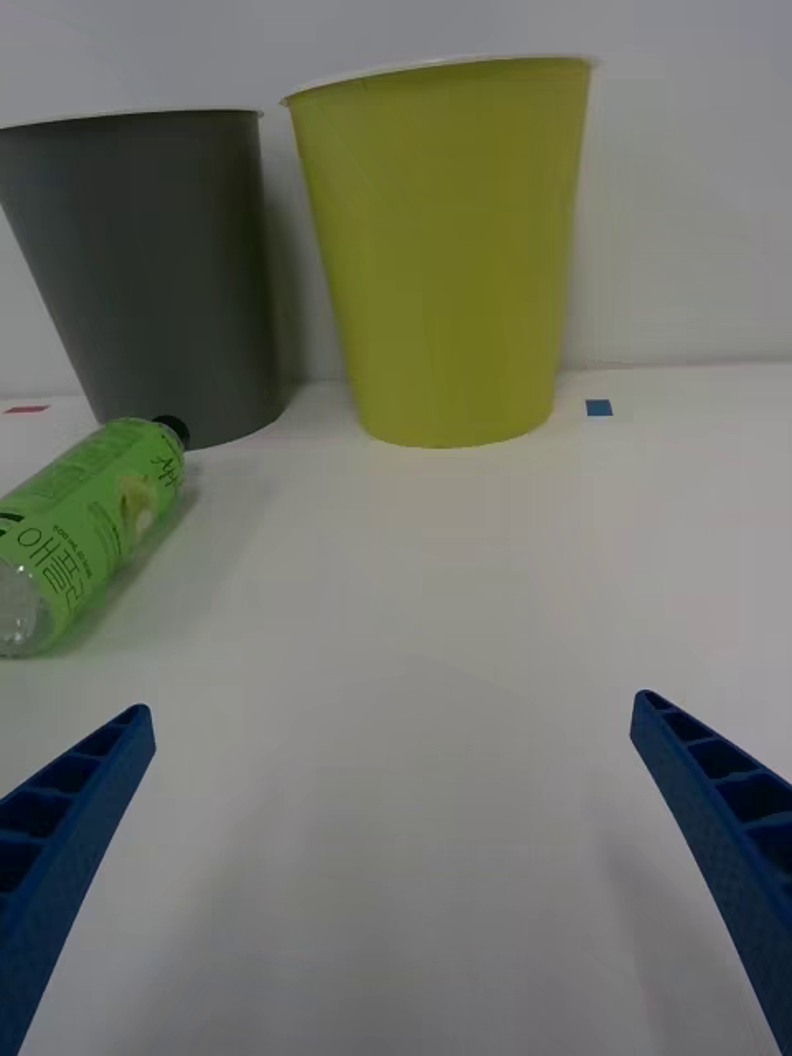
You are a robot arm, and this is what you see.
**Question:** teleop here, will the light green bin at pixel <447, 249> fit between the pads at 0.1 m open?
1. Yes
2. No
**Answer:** 2

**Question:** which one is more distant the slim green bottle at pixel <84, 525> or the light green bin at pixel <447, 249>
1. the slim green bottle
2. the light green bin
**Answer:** 2

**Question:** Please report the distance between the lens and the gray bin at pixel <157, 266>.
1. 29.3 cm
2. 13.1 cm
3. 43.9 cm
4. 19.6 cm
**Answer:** 3

